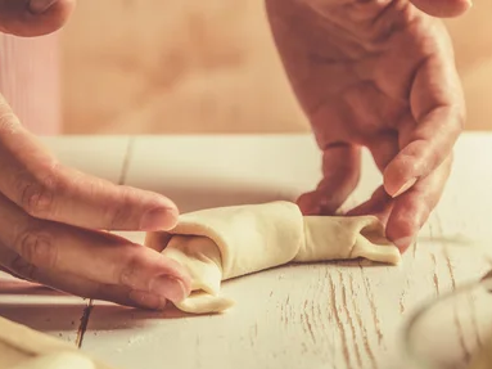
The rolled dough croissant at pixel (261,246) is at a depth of 23.2 in.
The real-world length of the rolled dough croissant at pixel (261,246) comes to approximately 3.5 in.
